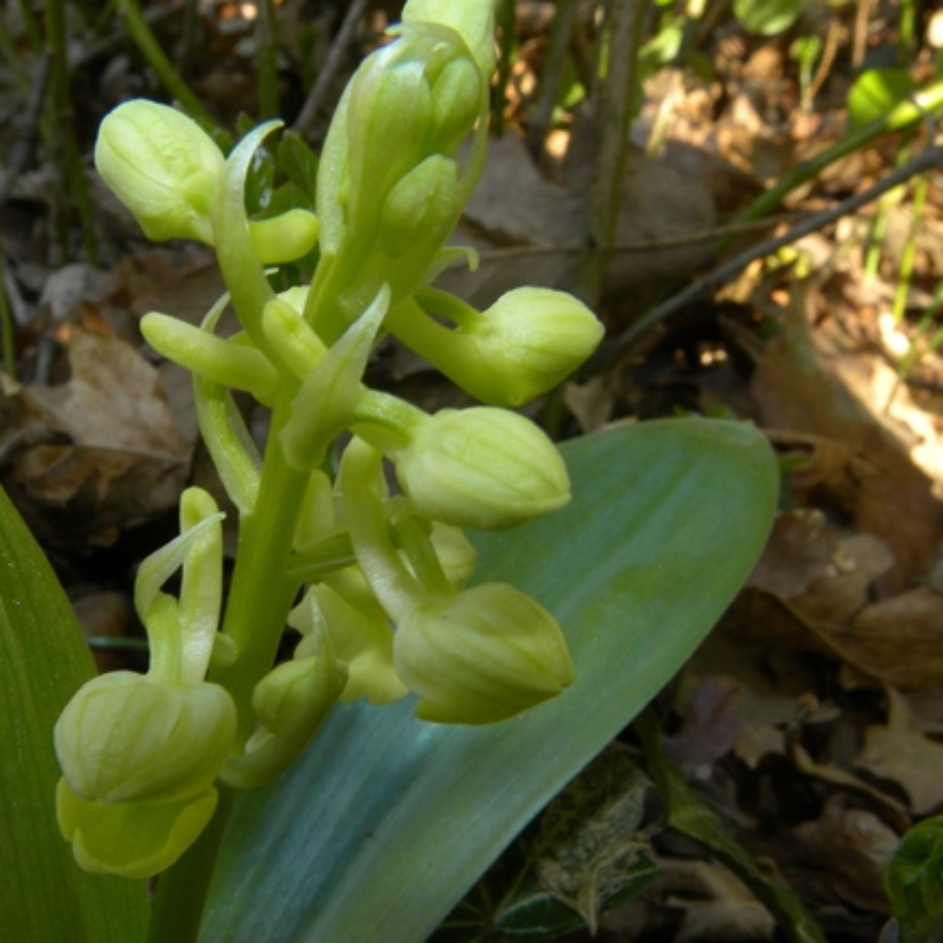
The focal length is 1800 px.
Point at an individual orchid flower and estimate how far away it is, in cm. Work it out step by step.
Location: (152, 717)
Endpoints: (113, 872), (208, 497)
Size in the image = √((208 - 113)² + (872 - 497)²) = 387 px
Real size ≈ 4.1 cm
Depth = focal length × real size / size in the image = 1800 × 4.1 / 387 = 19.1 cm
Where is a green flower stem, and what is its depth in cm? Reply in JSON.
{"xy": [199, 866], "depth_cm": 20.8}
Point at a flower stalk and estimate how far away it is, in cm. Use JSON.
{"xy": [281, 490], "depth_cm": 19.8}
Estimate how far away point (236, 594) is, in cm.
20.4
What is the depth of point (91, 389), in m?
0.34
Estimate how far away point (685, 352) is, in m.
0.43
